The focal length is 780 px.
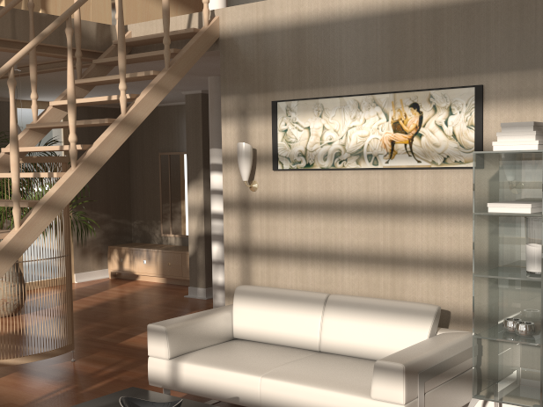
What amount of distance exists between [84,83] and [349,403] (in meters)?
3.18

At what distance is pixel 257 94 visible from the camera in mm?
5601

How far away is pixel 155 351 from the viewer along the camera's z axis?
4.77 m

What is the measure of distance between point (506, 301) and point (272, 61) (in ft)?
7.67

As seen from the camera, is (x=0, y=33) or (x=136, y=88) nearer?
(x=0, y=33)

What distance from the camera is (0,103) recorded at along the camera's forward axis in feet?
31.1

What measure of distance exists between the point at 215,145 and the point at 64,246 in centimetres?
201

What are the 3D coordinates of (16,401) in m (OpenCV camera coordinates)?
(-1.70, 1.32, 5.15)

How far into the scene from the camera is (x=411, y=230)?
4931mm

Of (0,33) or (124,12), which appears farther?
(124,12)

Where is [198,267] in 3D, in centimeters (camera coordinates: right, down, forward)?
(-85, 75, 908)

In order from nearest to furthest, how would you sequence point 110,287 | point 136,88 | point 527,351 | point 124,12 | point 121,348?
point 527,351 → point 121,348 → point 124,12 → point 136,88 → point 110,287

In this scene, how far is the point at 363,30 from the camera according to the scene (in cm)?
507

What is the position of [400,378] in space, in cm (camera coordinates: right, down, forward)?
(63, 85, 378)

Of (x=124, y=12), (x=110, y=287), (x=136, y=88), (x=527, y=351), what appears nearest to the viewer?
(x=527, y=351)

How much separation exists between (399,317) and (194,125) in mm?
5045

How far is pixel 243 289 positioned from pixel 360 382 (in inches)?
53.1

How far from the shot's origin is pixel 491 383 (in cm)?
426

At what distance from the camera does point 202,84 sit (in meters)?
8.28

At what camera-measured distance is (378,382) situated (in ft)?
12.6

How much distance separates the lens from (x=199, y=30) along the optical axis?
18.7 ft

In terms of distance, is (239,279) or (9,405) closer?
(9,405)

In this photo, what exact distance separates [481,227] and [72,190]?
94.1 inches
